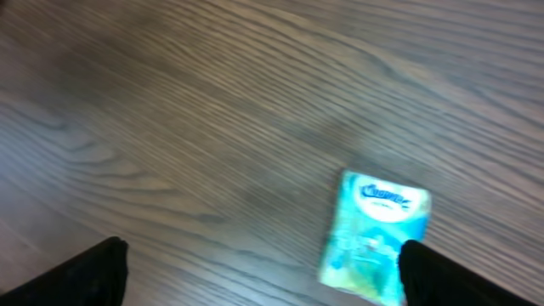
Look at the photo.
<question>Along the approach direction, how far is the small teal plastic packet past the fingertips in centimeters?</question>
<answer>around 6.4 cm</answer>
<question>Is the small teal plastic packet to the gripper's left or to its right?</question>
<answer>right</answer>
